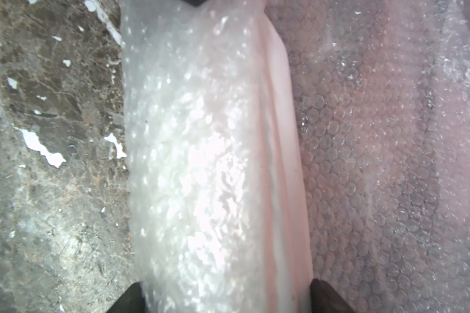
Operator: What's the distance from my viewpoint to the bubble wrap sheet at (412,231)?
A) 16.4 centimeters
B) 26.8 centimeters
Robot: A
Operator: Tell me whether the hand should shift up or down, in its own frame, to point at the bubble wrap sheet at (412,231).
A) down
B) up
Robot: A
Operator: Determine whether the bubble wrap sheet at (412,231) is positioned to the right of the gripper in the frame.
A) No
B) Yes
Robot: B
